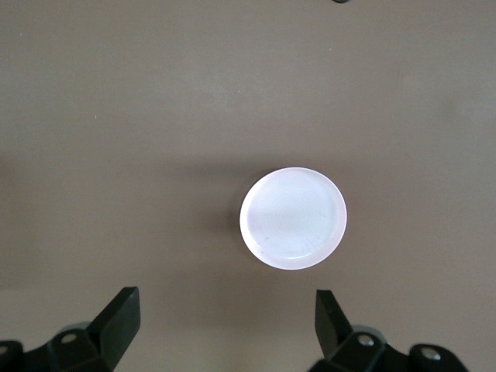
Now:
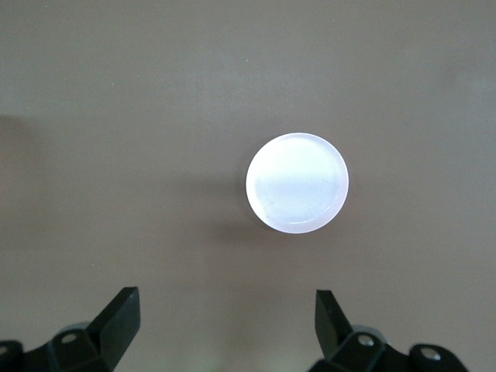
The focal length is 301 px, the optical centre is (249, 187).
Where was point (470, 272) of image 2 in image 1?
[470, 302]
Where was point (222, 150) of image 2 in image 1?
[214, 185]
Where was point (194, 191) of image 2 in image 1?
[185, 227]
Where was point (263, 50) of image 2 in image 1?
[256, 80]
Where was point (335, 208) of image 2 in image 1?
[333, 243]
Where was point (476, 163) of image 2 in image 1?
[476, 194]
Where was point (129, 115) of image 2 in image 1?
[114, 149]
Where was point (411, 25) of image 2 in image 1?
[410, 54]
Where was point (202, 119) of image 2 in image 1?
[192, 153]
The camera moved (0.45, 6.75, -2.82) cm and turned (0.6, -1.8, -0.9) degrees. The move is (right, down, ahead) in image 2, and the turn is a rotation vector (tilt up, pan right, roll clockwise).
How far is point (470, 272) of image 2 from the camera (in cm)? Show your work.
Same point in image 1: (470, 302)
Lens distortion: small
With the camera's turn undone = (470, 302) rotated by (-0.6, 1.8, 0.9) degrees = (484, 312)
Parallax in y = 312 - 272 = 40 px
Pixels from centre = 312 - 187 = 125 px
Depth = (focal length * move down - pixels from centre * move ahead) / parallax = (301 * 6.75 - 125 * (-2.82)) / 40 = (2031.75 - (-352.5)) / 40 = 2384.25 / 40 = 59.6 cm
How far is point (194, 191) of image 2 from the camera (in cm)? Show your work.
Same point in image 1: (185, 227)
Lens distortion: small
With the camera's turn undone = (185, 227) rotated by (-0.6, 1.8, 0.9) degrees = (194, 229)
Parallax in y = 229 - 191 = 38 px
Pixels from centre = 229 - 187 = 42 px
Depth = (focal length * move down - pixels from centre * move ahead) / parallax = (301 * 6.75 - 42 * (-2.82)) / 38 = (2031.75 - (-118.44)) / 38 = 2150.19 / 38 = 56.6 cm
